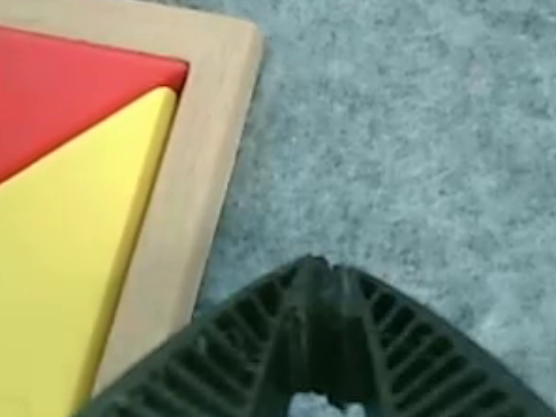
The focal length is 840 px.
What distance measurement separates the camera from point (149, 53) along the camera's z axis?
0.506ft

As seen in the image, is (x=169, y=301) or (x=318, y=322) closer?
(x=318, y=322)

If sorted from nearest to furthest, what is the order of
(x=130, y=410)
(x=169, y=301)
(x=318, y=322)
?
1. (x=130, y=410)
2. (x=318, y=322)
3. (x=169, y=301)

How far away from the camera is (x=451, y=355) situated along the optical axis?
0.103 m

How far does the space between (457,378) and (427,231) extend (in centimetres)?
4.9

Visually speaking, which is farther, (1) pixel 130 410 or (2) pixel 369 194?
(2) pixel 369 194

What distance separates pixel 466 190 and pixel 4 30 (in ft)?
0.290

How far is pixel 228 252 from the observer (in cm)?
15.2

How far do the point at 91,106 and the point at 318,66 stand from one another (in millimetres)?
41

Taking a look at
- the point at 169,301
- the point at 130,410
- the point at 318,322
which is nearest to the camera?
the point at 130,410

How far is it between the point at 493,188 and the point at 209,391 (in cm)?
6.8

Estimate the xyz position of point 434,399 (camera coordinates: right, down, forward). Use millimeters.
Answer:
(18, 22, 97)

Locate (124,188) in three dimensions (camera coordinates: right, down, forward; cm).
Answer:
(-2.6, -0.4, 14.8)

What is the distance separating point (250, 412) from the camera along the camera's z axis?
98 mm

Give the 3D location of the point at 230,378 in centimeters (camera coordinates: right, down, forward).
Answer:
(-0.5, 2.0, 10.4)

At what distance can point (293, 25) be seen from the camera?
158 mm

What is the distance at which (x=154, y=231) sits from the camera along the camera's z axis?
147mm

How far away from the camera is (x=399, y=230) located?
14.7cm

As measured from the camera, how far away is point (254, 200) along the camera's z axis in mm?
153

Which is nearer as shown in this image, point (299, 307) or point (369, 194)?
point (299, 307)

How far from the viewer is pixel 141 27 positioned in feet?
0.508

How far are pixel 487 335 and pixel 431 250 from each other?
1.7cm

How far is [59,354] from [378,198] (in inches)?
2.29
